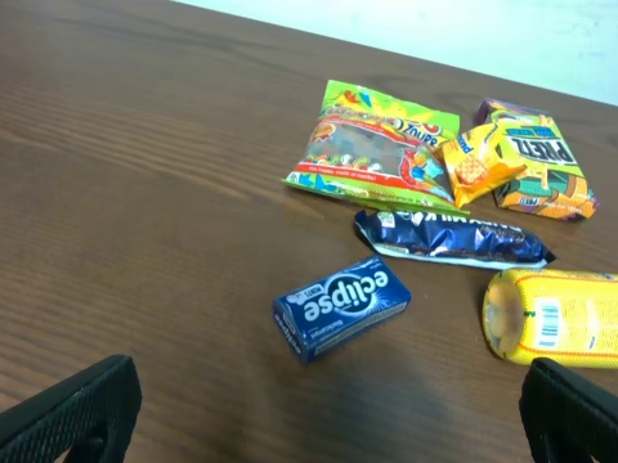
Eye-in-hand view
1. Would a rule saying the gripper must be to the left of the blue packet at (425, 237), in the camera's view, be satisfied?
yes
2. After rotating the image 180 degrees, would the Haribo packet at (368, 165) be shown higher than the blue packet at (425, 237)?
no
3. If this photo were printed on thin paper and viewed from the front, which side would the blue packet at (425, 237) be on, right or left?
right
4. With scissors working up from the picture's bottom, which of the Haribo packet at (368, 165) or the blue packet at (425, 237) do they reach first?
the blue packet
